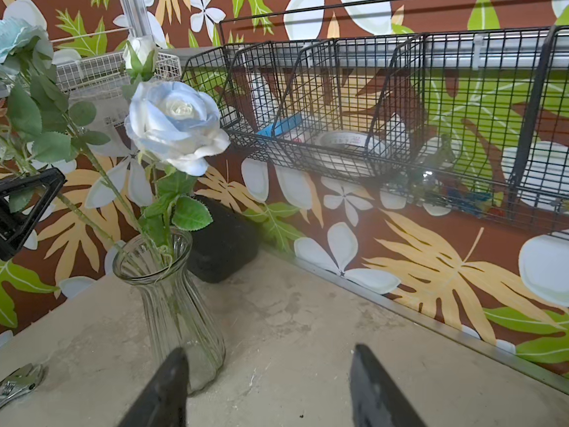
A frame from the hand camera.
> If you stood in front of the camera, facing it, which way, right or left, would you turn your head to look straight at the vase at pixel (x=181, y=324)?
Right
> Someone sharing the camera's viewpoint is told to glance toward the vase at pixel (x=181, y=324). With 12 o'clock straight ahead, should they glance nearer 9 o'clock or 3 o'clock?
9 o'clock
